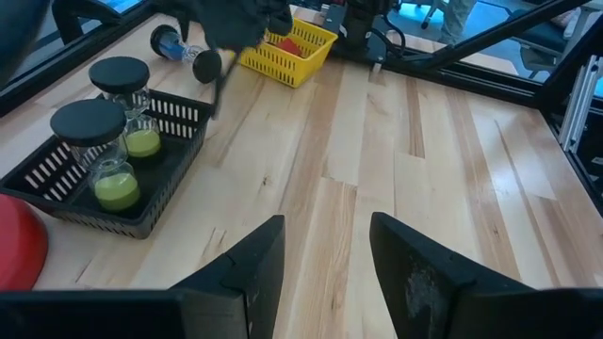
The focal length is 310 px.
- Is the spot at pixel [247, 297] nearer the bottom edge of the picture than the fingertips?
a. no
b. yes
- b
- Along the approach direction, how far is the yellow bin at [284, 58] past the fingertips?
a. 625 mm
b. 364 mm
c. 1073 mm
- b
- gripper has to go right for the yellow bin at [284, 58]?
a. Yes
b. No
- b
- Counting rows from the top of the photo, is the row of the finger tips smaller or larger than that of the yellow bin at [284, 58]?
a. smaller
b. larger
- b
